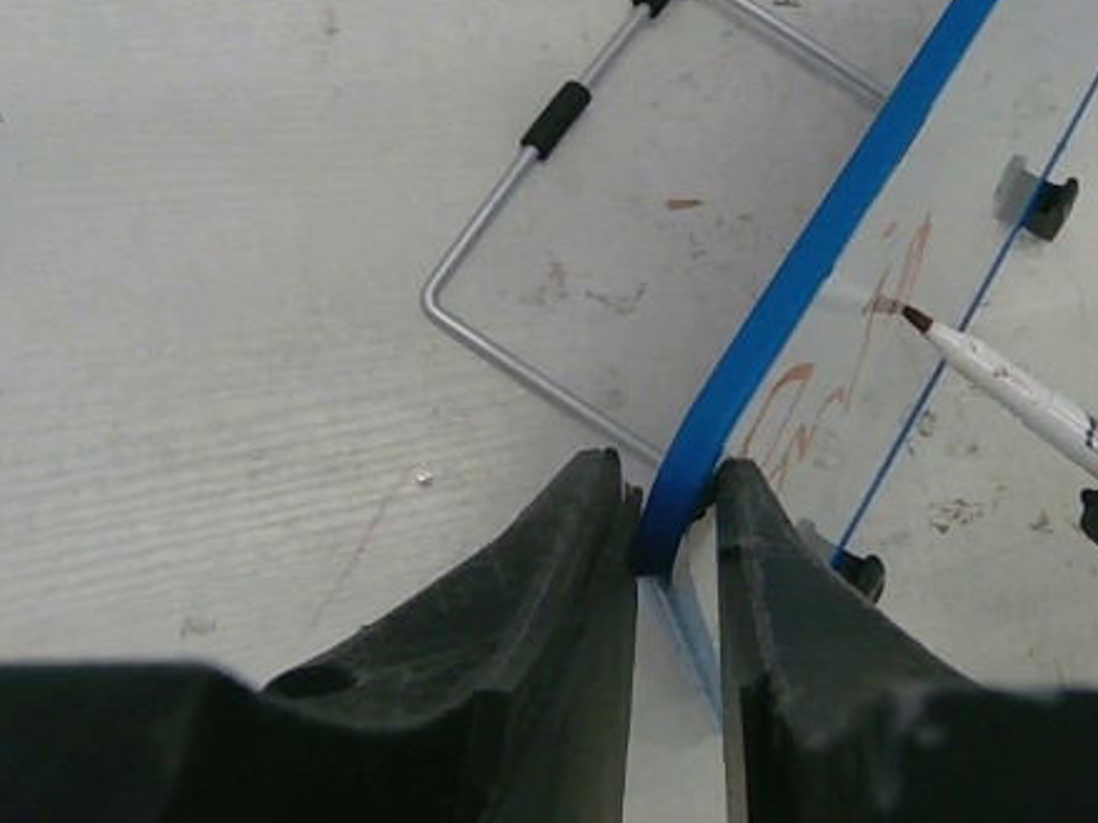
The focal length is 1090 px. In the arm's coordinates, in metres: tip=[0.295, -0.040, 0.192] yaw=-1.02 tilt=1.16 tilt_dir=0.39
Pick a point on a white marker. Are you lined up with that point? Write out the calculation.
White marker: pixel (1061, 424)
Spot straight below the gripper: (670, 479)
Gap right in the picture: about 0.097 m
Gap up in the picture: about 0.021 m
Picture right, in the arm's axes = (cos(yaw), sin(yaw)) = (cos(-1.02), sin(-1.02)) = (0.523, -0.852)
Picture up, in the arm's axes = (-sin(yaw), cos(yaw)) = (0.852, 0.523)
Move = gap right * picture right + gap up * picture up = 0.097 * (0.523, -0.852) + 0.021 * (0.852, 0.523) = (0.069, -0.072) m
Target = tip + move = (0.295, -0.040) + (0.069, -0.072) = (0.364, -0.112) m
Distance to move = sqrt(0.069^2 + (-0.072)^2) = 0.100 m
Lined up (within 0.02 m)? 0.100 >= 0.02, so no
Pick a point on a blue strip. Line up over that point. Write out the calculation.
Blue strip: pixel (739, 373)
Spot straight below the gripper: (670, 479)
Gap right in the picture: about 0.003 m
Gap up in the picture: about 0.010 m
Picture right, in the arm's axes = (cos(yaw), sin(yaw)) = (cos(-1.02), sin(-1.02)) = (0.523, -0.852)
Picture up, in the arm's axes = (-sin(yaw), cos(yaw)) = (0.852, 0.523)
Move = gap right * picture right + gap up * picture up = 0.003 * (0.523, -0.852) + 0.010 * (0.852, 0.523) = (0.010, 0.003) m
Target = tip + move = (0.295, -0.040) + (0.010, 0.003) = (0.305, -0.037) m
Distance to move = sqrt(0.010^2 + 0.003^2) = 0.010 m
Lined up to begin with (within 0.02 m)? 0.010 < 0.02, so yes
